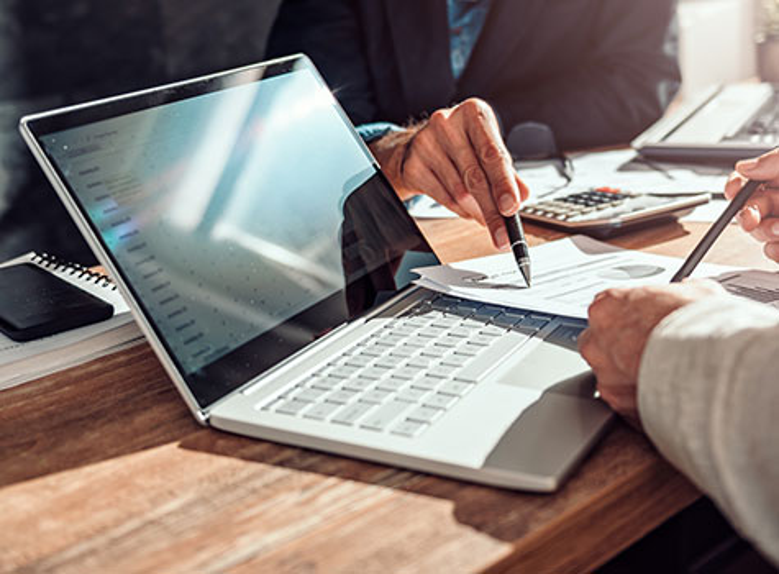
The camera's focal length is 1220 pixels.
Q1. the pen at (715, 230) broader than 2cm
A1. No.

Q2. Compute the depth of the laptop keyboard at (415, 364) in camera coordinates. Give it in centimeters.
A2. About 74.9cm.

Q3. Pick the farther one: the calculator or the laptop at (310, 282).
A3. The calculator is more distant.

Q4. Let me know the depth of the paper document at (556, 274). Give it in centimeters.
A4. Roughly 90.1cm from the viewpoint.

Q5. Who's farther from the camera here, the pen at (715, 230) or the laptop key at (491, 356)?
A5. Looks like the pen.

